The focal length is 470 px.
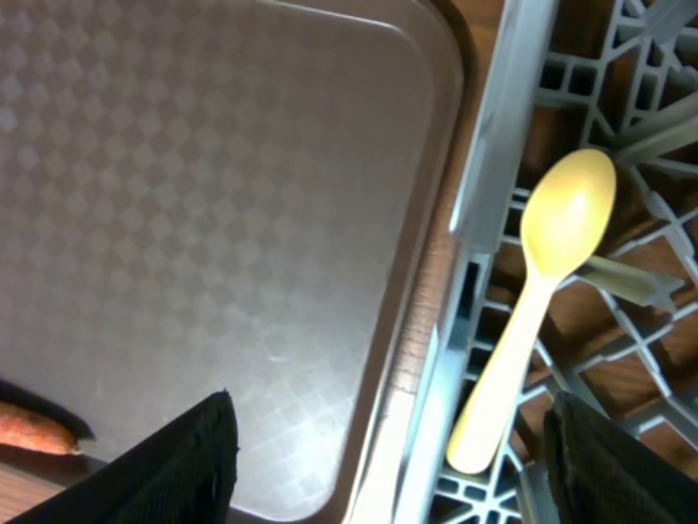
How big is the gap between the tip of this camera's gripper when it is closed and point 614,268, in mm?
109

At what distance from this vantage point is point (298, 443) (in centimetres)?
25.8

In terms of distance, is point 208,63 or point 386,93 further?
point 208,63

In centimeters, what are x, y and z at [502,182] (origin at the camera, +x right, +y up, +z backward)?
(4.4, 2.2, -13.1)

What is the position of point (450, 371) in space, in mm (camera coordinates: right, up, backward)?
(30, -32, -137)

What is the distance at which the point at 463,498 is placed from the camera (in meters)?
0.220

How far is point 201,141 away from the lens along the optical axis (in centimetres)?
25.6

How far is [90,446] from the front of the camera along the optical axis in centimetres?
28.9

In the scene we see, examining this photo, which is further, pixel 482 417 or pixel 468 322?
pixel 482 417

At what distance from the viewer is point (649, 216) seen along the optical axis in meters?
0.202

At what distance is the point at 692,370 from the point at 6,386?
0.379 m

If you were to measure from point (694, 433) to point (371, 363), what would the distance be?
0.469 ft

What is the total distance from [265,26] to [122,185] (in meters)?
0.116

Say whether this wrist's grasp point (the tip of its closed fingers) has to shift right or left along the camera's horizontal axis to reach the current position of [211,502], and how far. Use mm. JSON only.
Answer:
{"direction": "left", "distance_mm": 32}

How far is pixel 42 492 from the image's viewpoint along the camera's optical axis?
302 mm

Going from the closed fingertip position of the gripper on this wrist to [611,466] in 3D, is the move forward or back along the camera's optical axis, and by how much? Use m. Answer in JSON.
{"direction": "back", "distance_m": 0.029}

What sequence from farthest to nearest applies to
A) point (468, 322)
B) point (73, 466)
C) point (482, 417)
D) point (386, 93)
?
point (73, 466)
point (386, 93)
point (482, 417)
point (468, 322)

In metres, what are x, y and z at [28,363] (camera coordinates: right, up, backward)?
(-0.189, -0.060, -0.294)

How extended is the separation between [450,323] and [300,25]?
179mm

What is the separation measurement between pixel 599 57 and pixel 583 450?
194 millimetres

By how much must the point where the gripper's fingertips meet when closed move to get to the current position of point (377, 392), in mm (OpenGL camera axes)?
(8, -32, -146)

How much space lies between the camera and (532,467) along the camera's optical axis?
0.218 meters

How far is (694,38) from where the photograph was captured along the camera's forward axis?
184 mm

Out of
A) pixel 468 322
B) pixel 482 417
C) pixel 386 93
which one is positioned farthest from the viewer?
pixel 386 93

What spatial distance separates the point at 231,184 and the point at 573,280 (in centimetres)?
17.6

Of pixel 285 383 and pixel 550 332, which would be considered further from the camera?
pixel 285 383

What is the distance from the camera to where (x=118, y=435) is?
28.4 centimetres
